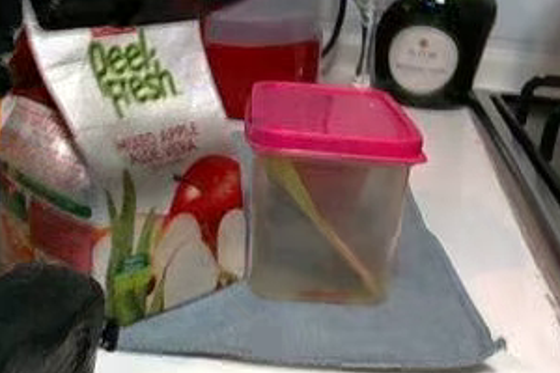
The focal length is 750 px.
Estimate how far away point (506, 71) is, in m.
0.69
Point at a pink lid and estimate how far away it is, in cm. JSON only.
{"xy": [295, 116], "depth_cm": 28.4}
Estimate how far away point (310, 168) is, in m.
0.27
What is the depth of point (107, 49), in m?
0.25
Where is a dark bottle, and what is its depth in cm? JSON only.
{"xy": [434, 32], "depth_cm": 60.0}
